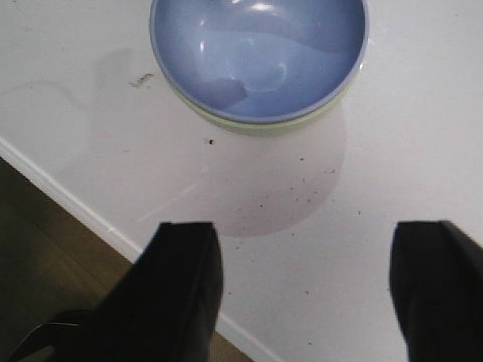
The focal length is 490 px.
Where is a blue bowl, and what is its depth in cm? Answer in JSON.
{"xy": [259, 39], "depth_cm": 36.4}
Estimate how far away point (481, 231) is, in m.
0.325
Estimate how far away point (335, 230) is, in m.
0.325
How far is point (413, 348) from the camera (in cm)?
9.3
